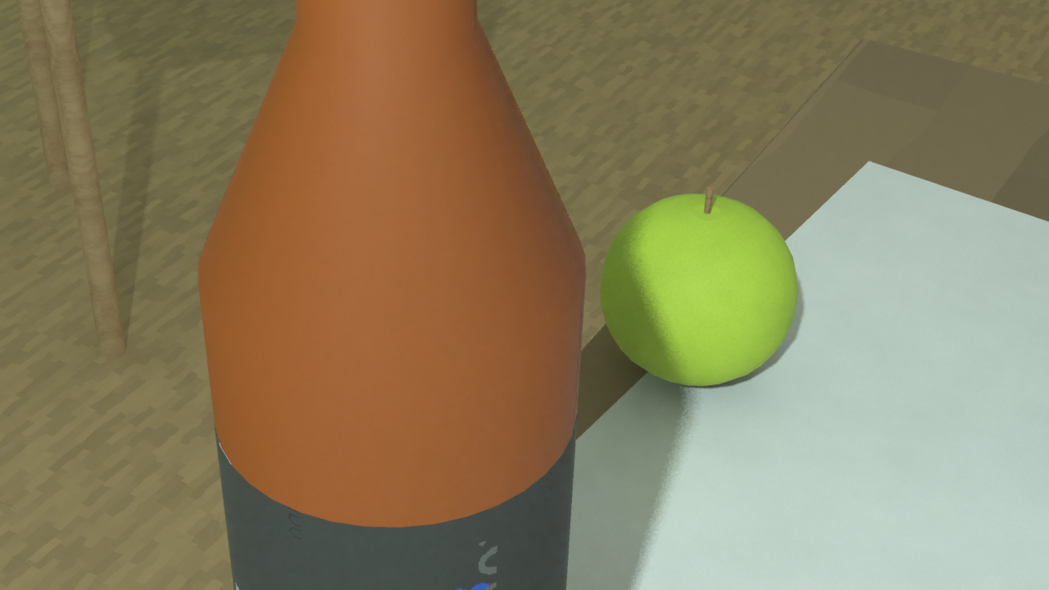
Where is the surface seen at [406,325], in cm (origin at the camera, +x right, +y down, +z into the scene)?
(-2.1, 0.5, 26.2)

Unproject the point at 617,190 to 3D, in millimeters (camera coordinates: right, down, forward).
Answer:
(122, -137, 1961)

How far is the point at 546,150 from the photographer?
2041 millimetres

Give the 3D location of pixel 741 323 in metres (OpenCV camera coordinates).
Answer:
(0.076, 0.010, 0.523)

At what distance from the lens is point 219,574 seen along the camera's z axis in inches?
54.44

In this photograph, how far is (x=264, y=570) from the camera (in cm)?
30.5

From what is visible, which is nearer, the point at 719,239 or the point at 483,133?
the point at 483,133

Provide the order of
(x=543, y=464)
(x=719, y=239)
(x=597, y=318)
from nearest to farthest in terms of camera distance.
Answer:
1. (x=543, y=464)
2. (x=719, y=239)
3. (x=597, y=318)

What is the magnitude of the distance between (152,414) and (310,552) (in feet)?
4.338

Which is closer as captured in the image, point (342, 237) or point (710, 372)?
point (342, 237)

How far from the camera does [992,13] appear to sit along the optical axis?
8.041ft

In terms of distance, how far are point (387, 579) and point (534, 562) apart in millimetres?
34

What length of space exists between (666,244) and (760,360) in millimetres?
56

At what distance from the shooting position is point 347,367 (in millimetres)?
263

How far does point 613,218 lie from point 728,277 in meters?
1.388

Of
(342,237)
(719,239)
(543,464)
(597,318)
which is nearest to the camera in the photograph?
(342,237)

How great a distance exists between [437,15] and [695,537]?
0.938 feet

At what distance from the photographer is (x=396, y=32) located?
24.9cm

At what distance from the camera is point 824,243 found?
0.645 metres

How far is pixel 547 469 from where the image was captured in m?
0.297

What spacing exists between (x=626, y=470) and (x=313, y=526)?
0.247m

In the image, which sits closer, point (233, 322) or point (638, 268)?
point (233, 322)

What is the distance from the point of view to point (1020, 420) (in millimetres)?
551
